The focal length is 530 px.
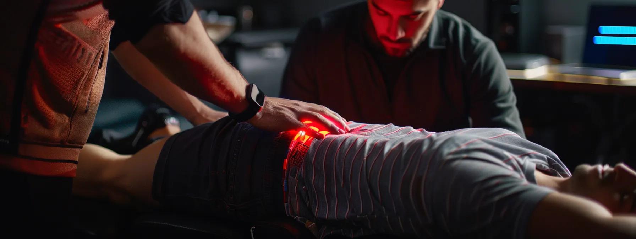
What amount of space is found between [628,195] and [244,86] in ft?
2.58

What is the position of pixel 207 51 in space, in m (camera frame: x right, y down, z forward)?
(-0.23, -0.14, 1.09)

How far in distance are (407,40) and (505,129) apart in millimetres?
594

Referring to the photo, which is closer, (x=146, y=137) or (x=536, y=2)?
(x=146, y=137)

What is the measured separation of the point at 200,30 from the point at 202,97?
0.14 m

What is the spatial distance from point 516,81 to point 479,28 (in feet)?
1.51

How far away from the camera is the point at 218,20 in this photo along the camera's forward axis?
4070 millimetres

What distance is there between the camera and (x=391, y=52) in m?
1.76

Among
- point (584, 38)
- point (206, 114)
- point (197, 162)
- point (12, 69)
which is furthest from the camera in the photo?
point (584, 38)

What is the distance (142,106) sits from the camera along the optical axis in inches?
90.6

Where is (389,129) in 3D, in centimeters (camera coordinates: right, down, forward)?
(17, 2, 122)

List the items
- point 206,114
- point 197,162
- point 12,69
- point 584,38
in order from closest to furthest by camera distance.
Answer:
point 12,69 → point 197,162 → point 206,114 → point 584,38

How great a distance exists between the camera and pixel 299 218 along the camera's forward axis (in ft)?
3.68

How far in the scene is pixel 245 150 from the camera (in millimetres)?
1188

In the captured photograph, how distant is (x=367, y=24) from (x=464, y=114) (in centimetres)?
45

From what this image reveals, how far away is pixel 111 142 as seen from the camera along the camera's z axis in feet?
5.37

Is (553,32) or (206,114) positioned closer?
(206,114)

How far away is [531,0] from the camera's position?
97.7 inches

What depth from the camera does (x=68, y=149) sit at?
1.05 metres

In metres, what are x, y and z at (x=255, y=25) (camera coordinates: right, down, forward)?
(-0.54, -0.81, 4.61)

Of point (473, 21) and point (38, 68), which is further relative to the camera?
point (473, 21)

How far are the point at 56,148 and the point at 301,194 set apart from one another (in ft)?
1.61

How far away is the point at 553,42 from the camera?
7.79 feet
